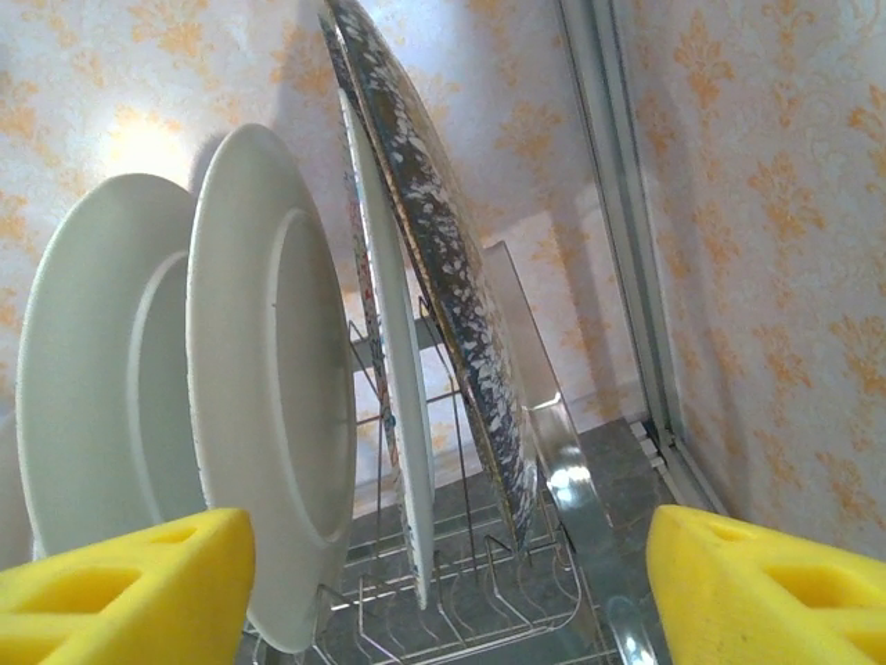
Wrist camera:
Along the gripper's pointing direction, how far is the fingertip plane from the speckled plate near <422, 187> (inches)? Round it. 3 inches.
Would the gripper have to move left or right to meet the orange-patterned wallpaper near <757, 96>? Pretty sure it's right.
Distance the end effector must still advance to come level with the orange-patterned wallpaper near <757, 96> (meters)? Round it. About 0.23 meters.
